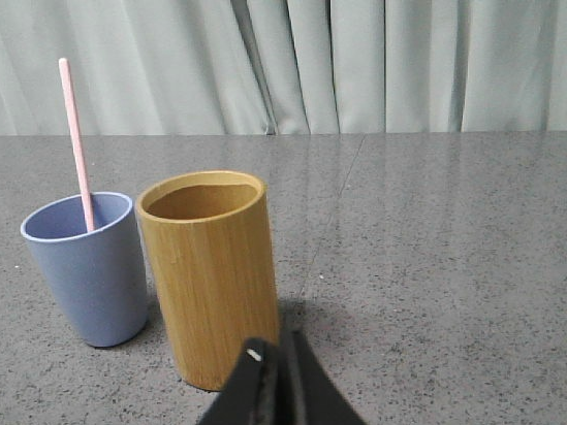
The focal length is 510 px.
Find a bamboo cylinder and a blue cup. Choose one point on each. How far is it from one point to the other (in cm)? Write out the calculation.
Bamboo cylinder: at (239, 296), depth ≈ 32.4 cm
Blue cup: at (94, 270), depth ≈ 35.6 cm
Offset in the image plane ≈ 10.4 cm
Depth offset = 35.6 - 32.4 = 3.2 cm
Distance = √(offset in the image plane² + depth offset²) = √(10.4² + 3.2²) = 10.9 cm
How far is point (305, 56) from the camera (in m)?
0.760
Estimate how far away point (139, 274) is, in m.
0.395
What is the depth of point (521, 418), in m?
0.304
